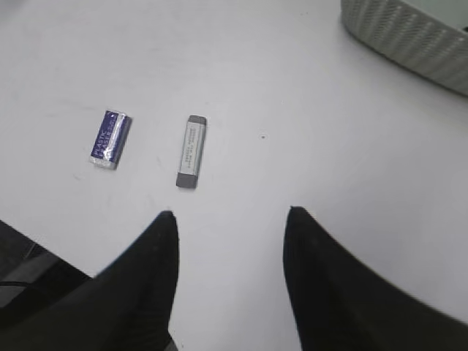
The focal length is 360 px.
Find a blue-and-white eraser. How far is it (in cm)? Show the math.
Pixel: (106, 153)
Endpoints: (101, 167), (120, 112)
Size in the image = sqrt((120 - 101)**2 + (167 - 112)**2) = 58 px
True size ~ 4.8 cm
Depth = focal length * true size / size in the image = 360 * 4.8 / 58 = 29.8 cm
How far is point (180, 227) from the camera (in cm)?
30.1
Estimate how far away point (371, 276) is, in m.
0.08
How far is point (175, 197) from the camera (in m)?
0.30
